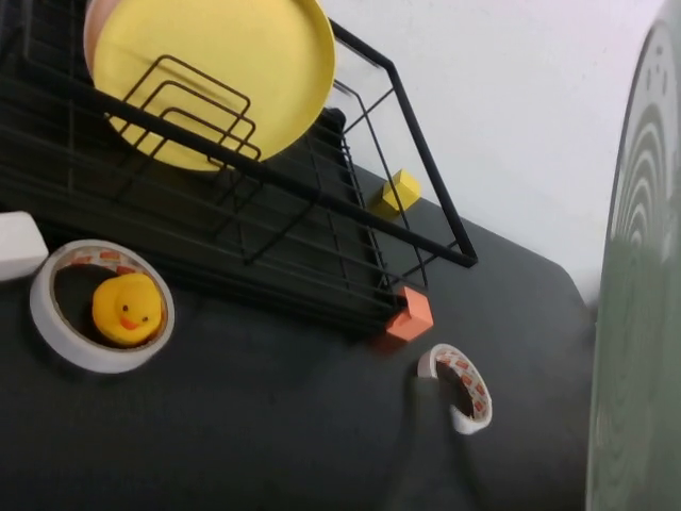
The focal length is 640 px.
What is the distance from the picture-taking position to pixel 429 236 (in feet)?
3.022

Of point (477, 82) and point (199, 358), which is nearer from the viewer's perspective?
point (199, 358)

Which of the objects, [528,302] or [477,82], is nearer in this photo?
[477,82]

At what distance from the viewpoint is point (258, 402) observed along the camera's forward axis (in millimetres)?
515

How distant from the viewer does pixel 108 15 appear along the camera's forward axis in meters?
0.488

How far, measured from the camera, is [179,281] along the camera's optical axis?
528 millimetres

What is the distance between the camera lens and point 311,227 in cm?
71.0

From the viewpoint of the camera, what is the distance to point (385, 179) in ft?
3.086

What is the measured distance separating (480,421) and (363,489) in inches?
7.70

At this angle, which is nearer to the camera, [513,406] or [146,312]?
[146,312]

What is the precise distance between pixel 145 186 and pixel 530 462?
0.510 m

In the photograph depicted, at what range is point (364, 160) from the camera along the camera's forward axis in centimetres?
90.7

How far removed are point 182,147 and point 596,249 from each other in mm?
860

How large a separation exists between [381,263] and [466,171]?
28.3 cm

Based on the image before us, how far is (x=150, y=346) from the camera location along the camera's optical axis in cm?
44.5

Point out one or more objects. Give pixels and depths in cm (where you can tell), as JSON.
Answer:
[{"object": "plate", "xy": [640, 308]}, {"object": "yellow rubber duck", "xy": [128, 308], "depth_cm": 43.5}, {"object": "orange cube", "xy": [410, 314], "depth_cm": 66.9}]

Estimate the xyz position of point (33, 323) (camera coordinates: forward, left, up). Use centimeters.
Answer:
(41.9, 19.6, -3.8)

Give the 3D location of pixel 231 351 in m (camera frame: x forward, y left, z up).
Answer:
(0.528, 0.087, -0.072)
